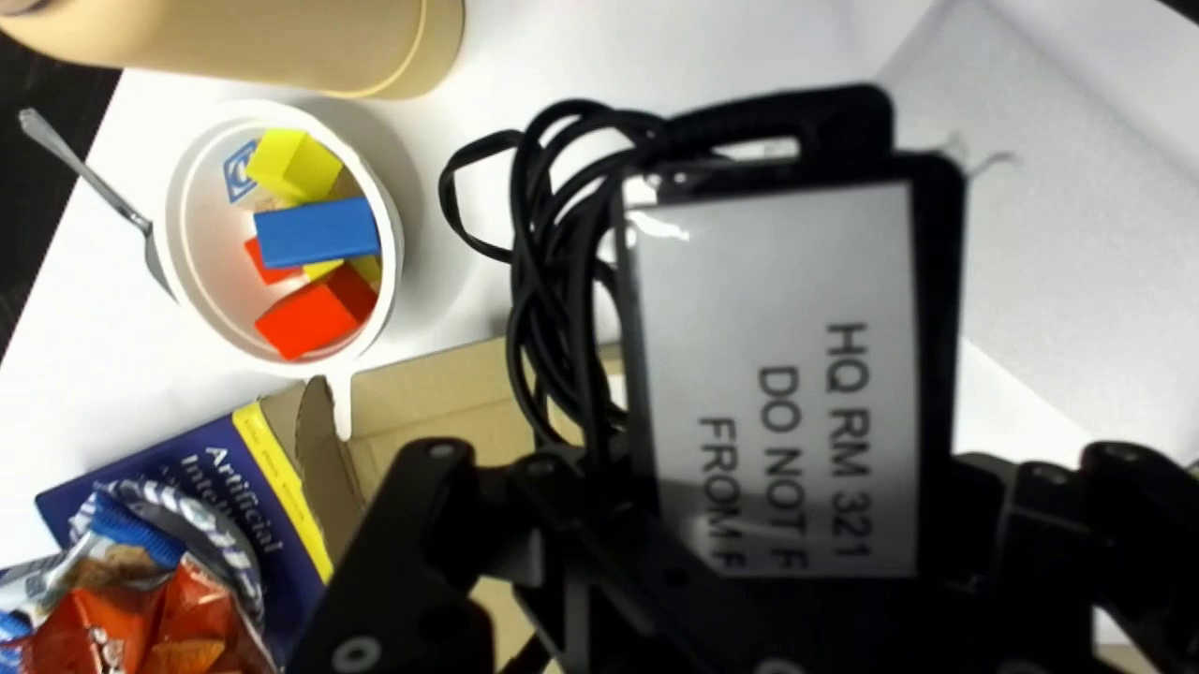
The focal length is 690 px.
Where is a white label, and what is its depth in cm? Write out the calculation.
Pixel: (776, 279)
Opposite edges: (648, 397), (916, 378)
Size in pixels = √((916 - 648)² + (397 - 378)²) = 269 px
Physical size ≈ 4.1 cm
Distance = focal length × physical size / size in pixels = 690 × 4.1 / 269 = 10.5 cm
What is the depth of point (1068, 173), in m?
0.328
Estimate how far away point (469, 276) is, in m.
0.421
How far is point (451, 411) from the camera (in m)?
0.357
